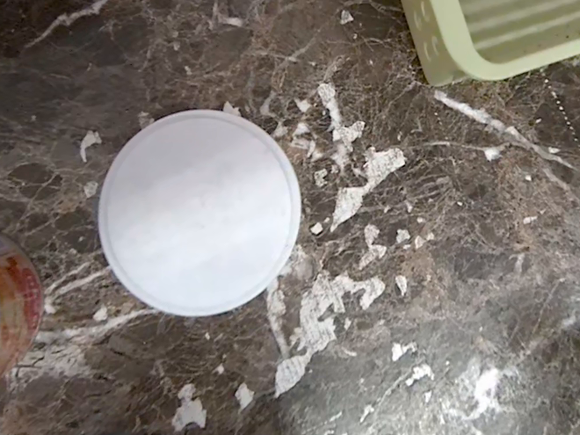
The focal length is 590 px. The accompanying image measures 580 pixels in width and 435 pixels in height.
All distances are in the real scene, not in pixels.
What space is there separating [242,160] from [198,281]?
41 mm

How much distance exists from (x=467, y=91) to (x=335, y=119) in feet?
0.230

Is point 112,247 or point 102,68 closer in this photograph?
point 112,247

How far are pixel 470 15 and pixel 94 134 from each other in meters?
0.187

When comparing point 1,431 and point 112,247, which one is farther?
point 1,431

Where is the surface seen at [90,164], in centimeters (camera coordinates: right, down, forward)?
(-8.5, -2.4, 28.7)

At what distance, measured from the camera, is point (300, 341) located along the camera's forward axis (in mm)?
295

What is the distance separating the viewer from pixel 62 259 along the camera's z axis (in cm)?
28.9

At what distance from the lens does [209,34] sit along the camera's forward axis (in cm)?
28.5

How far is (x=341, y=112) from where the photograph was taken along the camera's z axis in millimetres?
289

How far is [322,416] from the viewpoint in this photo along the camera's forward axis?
0.976ft

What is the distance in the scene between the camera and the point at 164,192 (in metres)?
0.214

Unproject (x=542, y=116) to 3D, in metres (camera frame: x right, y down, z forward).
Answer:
(0.135, -0.050, 0.293)

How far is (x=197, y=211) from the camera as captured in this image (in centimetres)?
21.5

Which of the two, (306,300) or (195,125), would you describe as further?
(306,300)

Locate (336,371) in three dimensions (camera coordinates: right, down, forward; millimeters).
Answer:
(25, 67, 297)

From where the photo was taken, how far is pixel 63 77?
28.4cm

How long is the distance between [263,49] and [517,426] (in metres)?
0.219

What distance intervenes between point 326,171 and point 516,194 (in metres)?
0.100

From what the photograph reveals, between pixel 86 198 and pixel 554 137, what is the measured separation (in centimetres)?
22.9

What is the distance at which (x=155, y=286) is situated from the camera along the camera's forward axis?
0.216 metres
